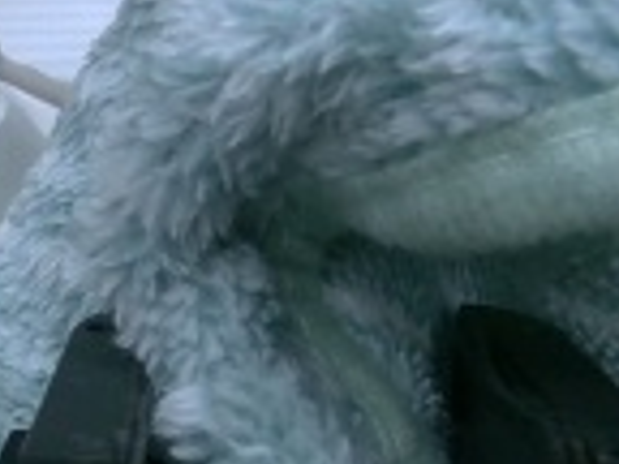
Operator: What's the camera's distance to the fluffy pale-green towel at (522, 152)? Roughly is fine. Write numbers in words.
Robot: Eighty-one millimetres
Operator: Would you say point (174, 440) sits under 160 millimetres away from the camera? Reply YES or NO.
Robot: YES
Operator: From where this photo was taken, how far away is point (255, 354)? Roughly is fine. Write numbers in words.
Robot: Eighty-five millimetres
